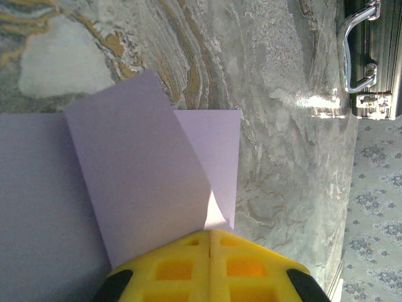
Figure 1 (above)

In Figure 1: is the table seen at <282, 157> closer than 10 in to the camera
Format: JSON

{"answer": true}

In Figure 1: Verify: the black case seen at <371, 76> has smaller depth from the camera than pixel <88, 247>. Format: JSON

{"answer": false}

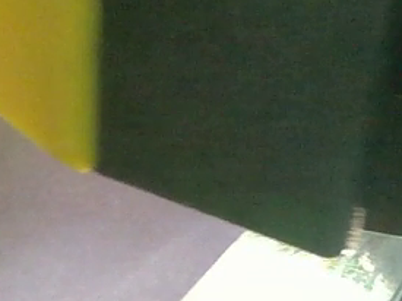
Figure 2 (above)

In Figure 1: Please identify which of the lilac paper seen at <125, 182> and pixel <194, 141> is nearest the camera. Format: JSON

{"answer": "lilac paper seen at <125, 182>"}

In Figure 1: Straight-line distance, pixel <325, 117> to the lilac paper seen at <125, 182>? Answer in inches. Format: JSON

{"answer_in": 9.9}

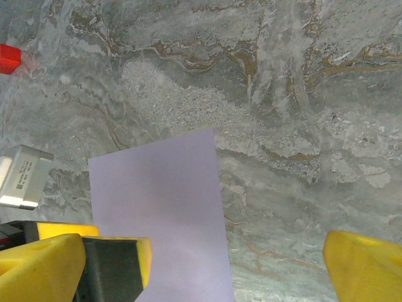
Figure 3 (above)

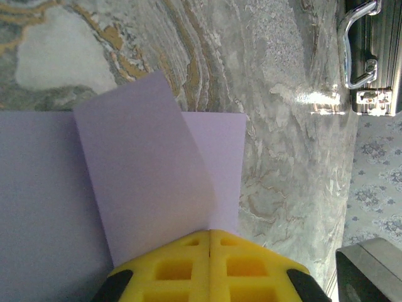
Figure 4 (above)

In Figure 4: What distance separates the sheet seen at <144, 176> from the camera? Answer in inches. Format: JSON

{"answer_in": 2.9}

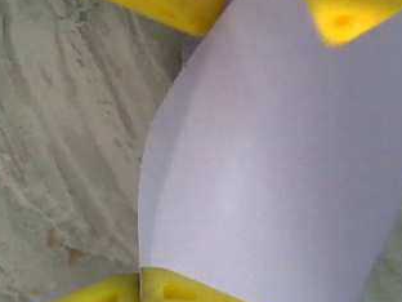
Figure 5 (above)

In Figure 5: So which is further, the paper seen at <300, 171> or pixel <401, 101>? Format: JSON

{"answer": "pixel <401, 101>"}

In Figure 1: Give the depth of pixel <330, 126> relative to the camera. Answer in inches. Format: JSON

{"answer_in": 11.3}

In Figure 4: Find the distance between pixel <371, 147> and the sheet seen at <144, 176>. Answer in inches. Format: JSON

{"answer_in": 26.1}

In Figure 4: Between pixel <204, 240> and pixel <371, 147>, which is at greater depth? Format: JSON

{"answer": "pixel <371, 147>"}

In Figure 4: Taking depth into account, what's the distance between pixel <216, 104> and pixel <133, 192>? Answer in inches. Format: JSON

{"answer_in": 1.9}

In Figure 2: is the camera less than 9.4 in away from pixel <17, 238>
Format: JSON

{"answer": true}

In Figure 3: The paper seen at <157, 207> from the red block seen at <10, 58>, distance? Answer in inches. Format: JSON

{"answer_in": 17.2}

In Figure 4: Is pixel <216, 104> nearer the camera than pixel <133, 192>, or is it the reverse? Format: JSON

{"answer": "pixel <133, 192>"}

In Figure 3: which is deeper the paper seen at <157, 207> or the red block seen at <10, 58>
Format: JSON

{"answer": "red block"}

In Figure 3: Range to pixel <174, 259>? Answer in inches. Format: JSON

{"answer_in": 9.2}

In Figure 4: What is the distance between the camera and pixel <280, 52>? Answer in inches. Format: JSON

{"answer_in": 5.7}

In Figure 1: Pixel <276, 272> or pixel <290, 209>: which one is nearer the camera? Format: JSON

{"answer": "pixel <276, 272>"}

